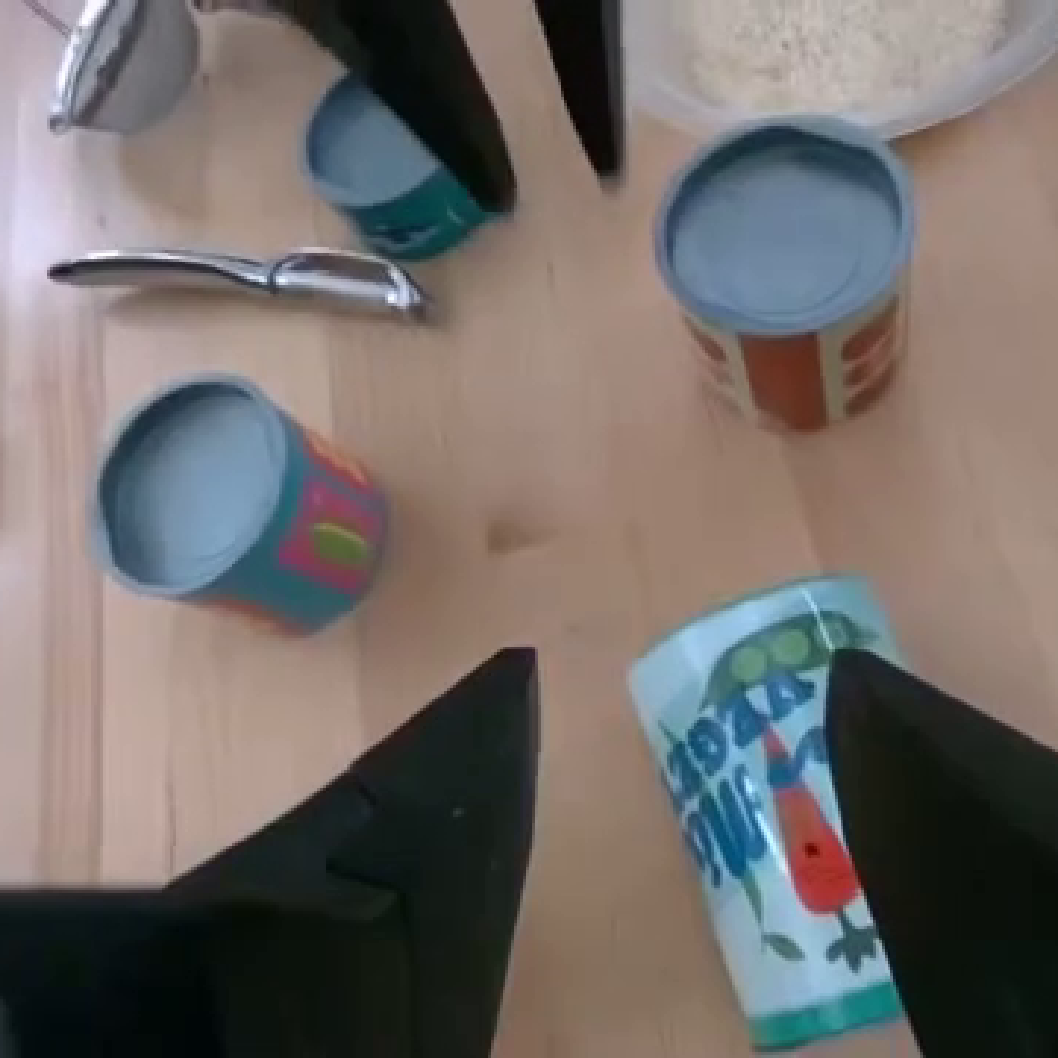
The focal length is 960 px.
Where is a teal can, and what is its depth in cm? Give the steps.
Location: (383, 180)
Opposite edges: (316, 110), (444, 248)
Size in pixels = √((444 - 316)² + (248 - 110)²) = 188 px
Actual size ≈ 6.5 cm
Distance = focal length × actual size / size in pixels = 960 × 6.5 / 188 = 33.2 cm
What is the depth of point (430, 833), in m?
0.062
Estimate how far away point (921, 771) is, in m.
0.079
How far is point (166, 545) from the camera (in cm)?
26.3
